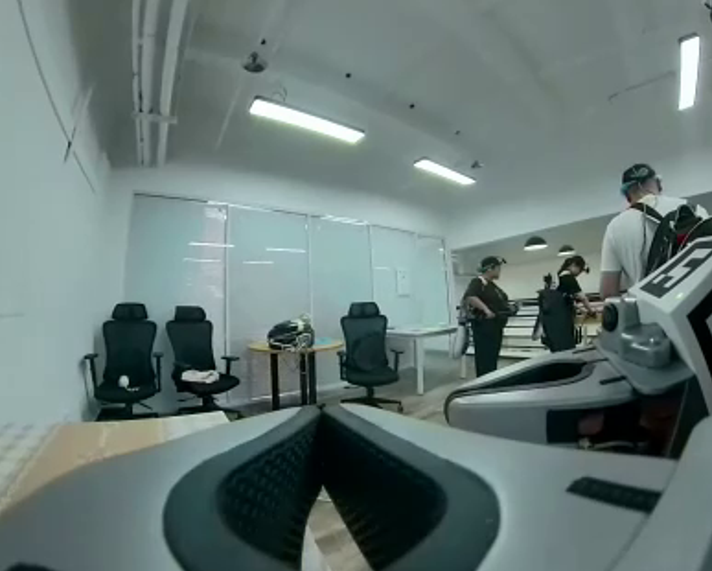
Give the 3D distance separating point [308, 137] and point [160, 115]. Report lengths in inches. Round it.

about 83 inches

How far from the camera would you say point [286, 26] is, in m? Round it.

about 1.88 metres

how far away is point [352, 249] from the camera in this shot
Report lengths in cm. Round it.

about 394 centimetres

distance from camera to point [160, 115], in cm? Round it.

about 164 centimetres

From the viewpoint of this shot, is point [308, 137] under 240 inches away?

yep

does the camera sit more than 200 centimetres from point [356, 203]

yep

